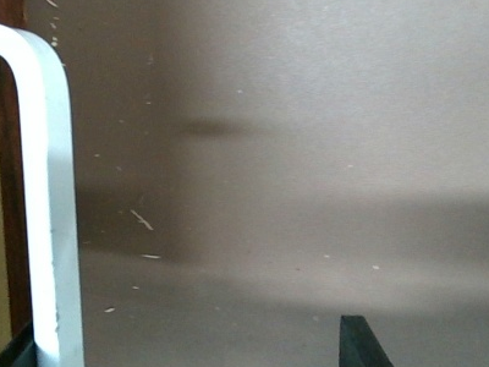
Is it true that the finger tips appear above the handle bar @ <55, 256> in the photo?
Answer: no
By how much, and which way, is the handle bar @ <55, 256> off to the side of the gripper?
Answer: left by 3.4 cm
